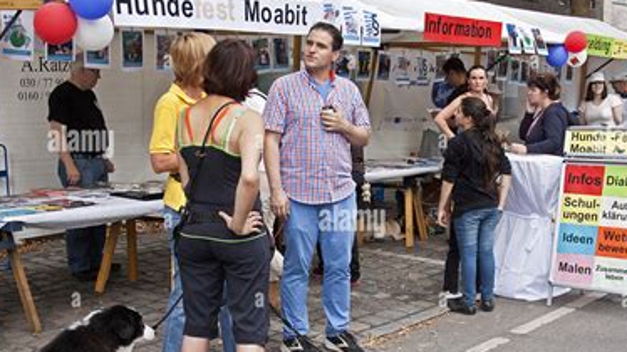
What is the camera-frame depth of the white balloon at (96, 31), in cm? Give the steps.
Edge pixels: (75, 33), (114, 33)
Real span across the line of sight ≈ 25.2 cm
Apparent span = 114 - 75 = 39 px
Focal length ≈ 920 px
Depth = focal length × real span / apparent span = 920 × 25.2 / 39 = 594.5 cm
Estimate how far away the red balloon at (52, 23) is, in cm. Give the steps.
Edge pixels: (33, 23), (77, 23)
Real span across the line of sight ≈ 26.9 cm
Apparent span = 77 - 33 = 44 px
Depth = focal length × real span / apparent span = 920 × 26.9 / 44 = 562.5 cm
